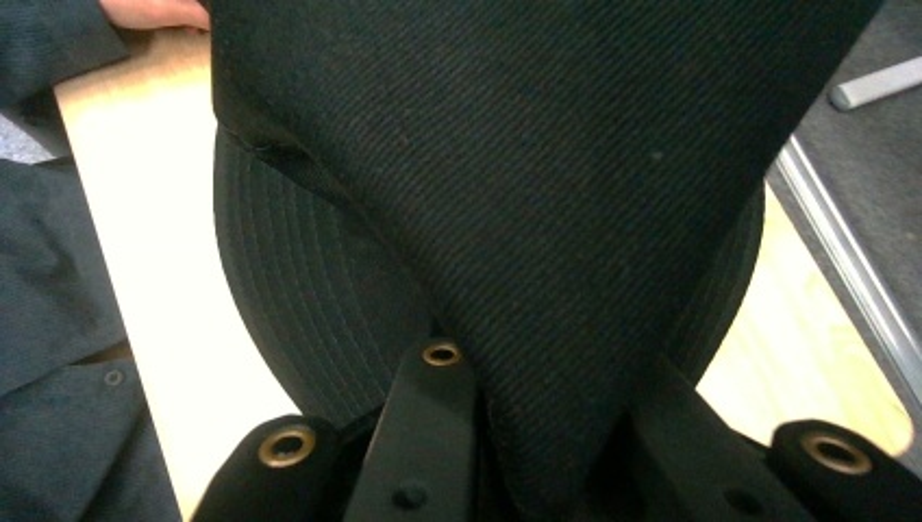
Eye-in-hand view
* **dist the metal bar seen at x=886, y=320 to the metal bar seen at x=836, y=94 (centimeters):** 57.2
